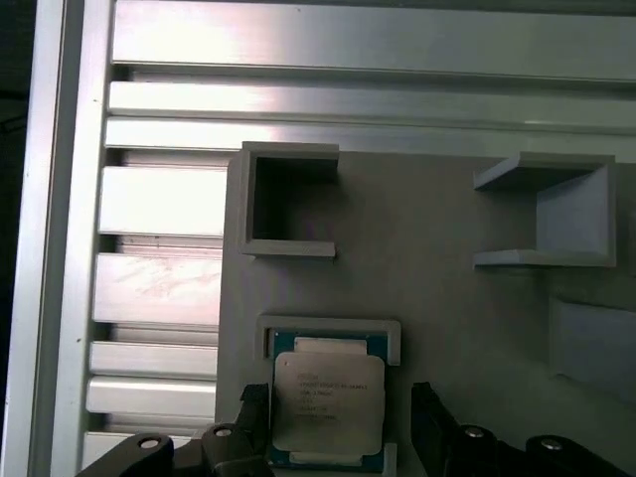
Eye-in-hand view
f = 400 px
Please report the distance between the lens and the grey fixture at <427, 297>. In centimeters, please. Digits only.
16.8
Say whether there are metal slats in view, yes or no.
Yes, there are.
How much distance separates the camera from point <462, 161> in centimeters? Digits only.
17.2
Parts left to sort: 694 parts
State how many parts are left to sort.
There are 694 parts left to sort.
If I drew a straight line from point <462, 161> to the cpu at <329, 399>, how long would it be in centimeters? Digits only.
11.5
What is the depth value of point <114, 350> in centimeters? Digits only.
17.7
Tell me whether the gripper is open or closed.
It's open.
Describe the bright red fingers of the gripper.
The gripper fingers are black, not red.
